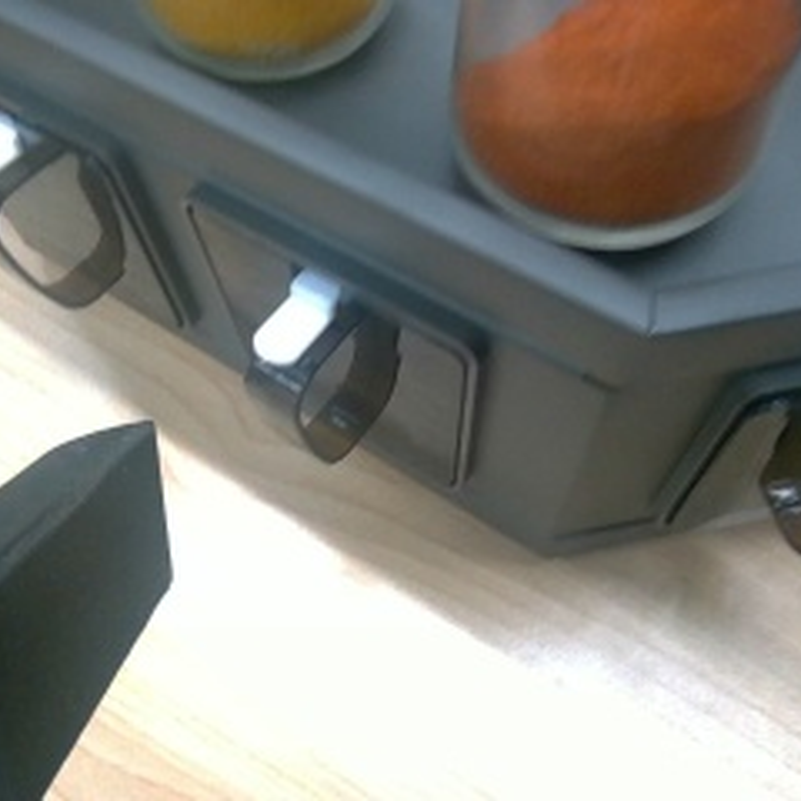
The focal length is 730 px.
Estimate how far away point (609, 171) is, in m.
0.126
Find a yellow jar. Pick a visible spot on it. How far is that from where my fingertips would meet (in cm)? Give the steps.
Where the fingertips would meet: at (489, 443), depth ≈ 11.2 cm
Yellow jar: at (255, 41), depth ≈ 15.7 cm
Forward = object depth - fingertip depth = 15.7 - 11.2 = 4.5 cm
Right of the fingertips ≈ -4.7 cm
Down from the fingertips ≈ -8.4 cm
Total distance = √(forward² + right² + down²) = √(4.5² + (-4.7)² + (-8.4)²) = 10.6 cm
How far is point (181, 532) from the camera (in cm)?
23.1
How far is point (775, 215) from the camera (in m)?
0.149
